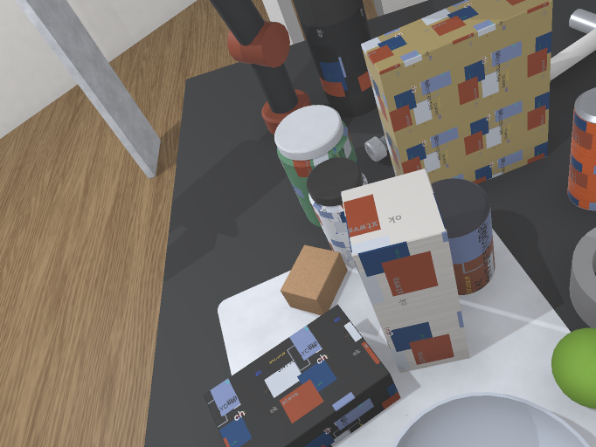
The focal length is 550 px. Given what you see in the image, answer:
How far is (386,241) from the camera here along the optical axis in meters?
0.397

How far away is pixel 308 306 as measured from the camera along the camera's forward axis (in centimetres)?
61.4

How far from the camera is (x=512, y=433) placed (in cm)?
46.2

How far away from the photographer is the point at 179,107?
2.696 m

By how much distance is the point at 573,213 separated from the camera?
1.971 feet

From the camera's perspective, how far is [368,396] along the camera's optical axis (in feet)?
1.627

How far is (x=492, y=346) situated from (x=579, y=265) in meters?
0.112

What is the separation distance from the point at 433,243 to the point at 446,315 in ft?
0.345

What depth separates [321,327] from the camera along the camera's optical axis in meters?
0.540

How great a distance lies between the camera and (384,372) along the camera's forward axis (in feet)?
1.609

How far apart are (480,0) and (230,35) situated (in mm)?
343

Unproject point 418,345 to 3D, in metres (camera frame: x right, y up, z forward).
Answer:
(0.111, -0.113, 0.507)

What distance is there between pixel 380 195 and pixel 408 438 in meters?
0.210

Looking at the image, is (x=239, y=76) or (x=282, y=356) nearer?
(x=282, y=356)

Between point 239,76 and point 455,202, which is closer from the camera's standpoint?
point 455,202

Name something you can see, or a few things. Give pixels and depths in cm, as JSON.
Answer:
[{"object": "box", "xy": [300, 399], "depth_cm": 50.0}]

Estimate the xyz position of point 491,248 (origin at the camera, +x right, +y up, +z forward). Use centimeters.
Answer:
(19.4, -2.5, 54.5)
